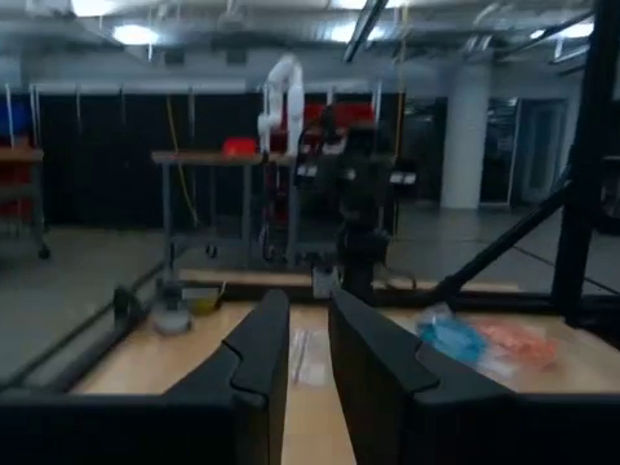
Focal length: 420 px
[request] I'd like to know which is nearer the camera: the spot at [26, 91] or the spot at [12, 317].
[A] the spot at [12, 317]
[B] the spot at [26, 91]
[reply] A
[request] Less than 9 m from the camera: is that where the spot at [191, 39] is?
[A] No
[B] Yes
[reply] B
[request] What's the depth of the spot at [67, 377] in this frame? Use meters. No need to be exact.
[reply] 0.5 m.
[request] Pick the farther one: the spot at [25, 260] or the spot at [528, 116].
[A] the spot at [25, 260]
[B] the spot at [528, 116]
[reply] B
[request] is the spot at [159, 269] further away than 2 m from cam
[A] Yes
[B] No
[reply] A
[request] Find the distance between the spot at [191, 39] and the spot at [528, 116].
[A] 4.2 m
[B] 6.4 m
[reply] A
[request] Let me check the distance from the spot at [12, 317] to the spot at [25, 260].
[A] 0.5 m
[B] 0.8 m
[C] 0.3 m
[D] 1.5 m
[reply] D
